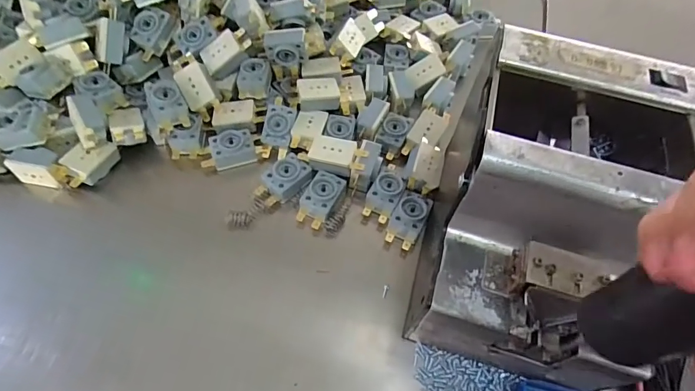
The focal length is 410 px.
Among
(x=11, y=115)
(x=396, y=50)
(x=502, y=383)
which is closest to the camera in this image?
(x=502, y=383)

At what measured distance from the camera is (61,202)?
344 mm

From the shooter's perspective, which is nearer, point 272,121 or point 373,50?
point 272,121

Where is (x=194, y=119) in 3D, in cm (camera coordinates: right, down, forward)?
(-13.9, -6.9, 37.3)

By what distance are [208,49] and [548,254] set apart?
1.093ft

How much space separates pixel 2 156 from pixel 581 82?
0.428 m

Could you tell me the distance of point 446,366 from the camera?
11.27 inches

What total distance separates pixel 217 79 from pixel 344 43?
127 millimetres

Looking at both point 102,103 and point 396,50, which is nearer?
point 102,103

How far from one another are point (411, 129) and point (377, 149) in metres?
0.045

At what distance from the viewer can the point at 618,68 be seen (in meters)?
0.249

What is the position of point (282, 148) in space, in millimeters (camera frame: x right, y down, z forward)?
(-59, -43, 373)

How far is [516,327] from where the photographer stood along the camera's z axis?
0.228 metres

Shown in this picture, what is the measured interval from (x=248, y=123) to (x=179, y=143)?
2.45 inches

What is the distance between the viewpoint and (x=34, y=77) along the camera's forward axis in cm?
34.9

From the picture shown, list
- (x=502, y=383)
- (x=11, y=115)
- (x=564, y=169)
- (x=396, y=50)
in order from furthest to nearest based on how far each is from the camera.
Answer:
(x=396, y=50), (x=11, y=115), (x=502, y=383), (x=564, y=169)

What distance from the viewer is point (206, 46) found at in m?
0.385

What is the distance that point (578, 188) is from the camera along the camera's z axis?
0.662 ft

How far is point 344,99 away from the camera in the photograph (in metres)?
0.396

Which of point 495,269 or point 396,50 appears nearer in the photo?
point 495,269

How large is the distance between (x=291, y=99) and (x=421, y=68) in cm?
13.9

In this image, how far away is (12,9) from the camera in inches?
16.40

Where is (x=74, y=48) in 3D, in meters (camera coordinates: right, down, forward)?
(-0.237, -0.127, 0.356)
